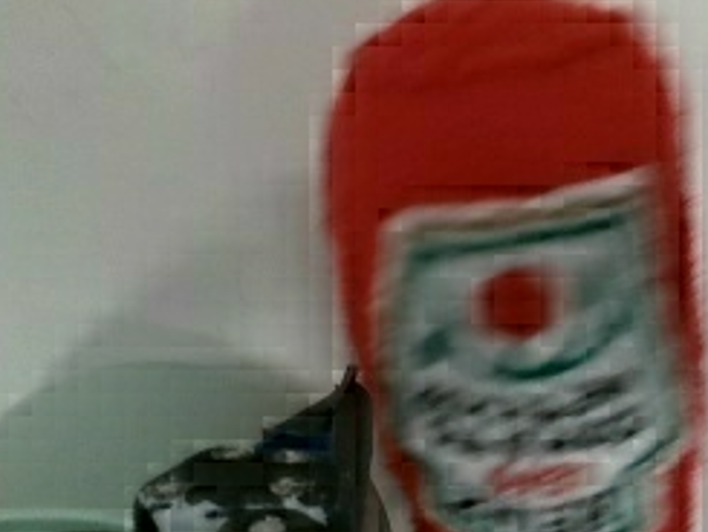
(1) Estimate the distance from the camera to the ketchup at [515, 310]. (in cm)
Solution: About 14.7 centimeters.
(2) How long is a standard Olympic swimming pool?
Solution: An Olympic swimming pool is 50 metres long.
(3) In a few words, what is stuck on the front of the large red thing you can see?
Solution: A pale green and white label
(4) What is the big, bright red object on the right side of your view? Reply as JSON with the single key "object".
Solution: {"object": "ketchup bottle"}
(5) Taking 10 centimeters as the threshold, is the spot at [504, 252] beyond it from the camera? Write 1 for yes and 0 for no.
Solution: 1
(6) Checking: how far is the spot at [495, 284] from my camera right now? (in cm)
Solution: About 14.7 centimeters.
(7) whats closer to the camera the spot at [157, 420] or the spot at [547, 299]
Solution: The spot at [547, 299].
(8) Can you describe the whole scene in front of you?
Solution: A large, blurry red bottle that looks like ketchup fills much of the right side, with a pale label carrying dark and red print. At the bottom, to its left, is a dark object with whitish patches. The background is a plain pale grey surface with a soft greenish shadow or shape at the lower left.
